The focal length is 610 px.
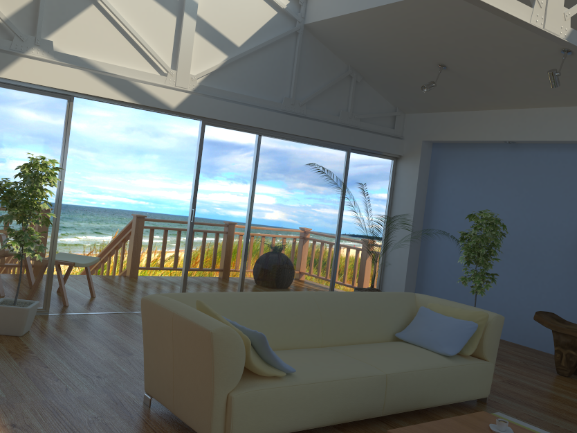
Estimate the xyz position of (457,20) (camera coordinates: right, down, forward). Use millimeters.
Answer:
(1565, -1812, 5595)

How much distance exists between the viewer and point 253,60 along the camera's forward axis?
6598 millimetres

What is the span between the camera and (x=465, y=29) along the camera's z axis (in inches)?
223

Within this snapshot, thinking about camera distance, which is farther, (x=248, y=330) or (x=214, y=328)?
(x=248, y=330)

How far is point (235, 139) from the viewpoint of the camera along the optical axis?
6.53 meters

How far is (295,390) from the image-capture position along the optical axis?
10.7ft

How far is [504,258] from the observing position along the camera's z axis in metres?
6.88

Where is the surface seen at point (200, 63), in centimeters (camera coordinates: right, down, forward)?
(-89, -156, 623)

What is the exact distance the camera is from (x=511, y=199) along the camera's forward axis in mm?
6856

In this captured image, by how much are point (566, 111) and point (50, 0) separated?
5047 millimetres

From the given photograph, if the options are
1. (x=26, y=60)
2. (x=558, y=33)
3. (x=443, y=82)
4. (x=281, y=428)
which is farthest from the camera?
(x=443, y=82)

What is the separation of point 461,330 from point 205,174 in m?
3.19

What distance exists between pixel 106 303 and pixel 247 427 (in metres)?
3.65

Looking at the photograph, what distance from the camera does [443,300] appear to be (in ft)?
15.6

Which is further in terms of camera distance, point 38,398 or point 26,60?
point 26,60

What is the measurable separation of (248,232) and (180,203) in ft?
21.0

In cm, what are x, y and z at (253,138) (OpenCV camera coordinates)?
(-38, -84, 666)

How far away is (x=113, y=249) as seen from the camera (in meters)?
8.67

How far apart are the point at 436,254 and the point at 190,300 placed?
15.2 ft

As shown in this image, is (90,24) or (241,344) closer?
(241,344)

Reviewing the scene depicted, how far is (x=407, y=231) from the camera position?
7.81m

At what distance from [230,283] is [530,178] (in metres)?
3.48

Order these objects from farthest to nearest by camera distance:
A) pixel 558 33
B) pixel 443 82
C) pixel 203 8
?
pixel 443 82 > pixel 203 8 > pixel 558 33
